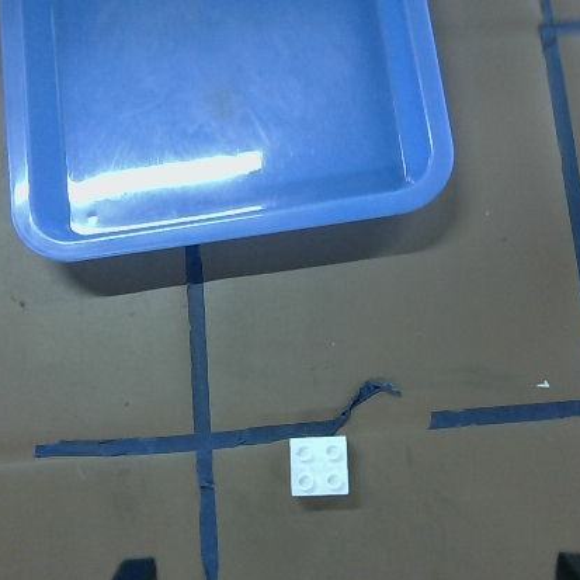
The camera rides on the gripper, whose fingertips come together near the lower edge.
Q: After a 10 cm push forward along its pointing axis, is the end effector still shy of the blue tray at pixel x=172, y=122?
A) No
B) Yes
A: B)
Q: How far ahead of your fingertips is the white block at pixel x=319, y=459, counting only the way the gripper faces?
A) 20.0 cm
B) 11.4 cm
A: A)
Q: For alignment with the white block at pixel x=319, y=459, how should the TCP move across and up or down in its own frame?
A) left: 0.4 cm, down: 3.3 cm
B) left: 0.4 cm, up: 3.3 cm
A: A)
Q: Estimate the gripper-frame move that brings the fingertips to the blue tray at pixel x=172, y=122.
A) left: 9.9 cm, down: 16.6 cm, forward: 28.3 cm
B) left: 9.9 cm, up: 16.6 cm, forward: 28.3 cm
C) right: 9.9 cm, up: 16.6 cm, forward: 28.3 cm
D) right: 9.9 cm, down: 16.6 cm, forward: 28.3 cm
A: B)
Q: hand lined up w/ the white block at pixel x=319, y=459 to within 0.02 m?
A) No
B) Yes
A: A)
